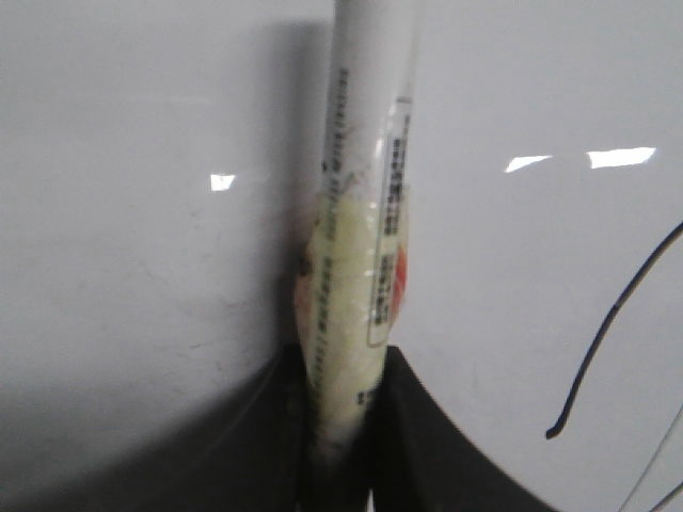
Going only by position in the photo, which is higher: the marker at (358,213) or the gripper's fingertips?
the marker at (358,213)
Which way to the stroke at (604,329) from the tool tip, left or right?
right
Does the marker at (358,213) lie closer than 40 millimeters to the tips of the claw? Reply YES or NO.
NO
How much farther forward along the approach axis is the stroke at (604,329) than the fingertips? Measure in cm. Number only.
2
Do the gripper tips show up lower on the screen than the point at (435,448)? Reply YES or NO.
NO
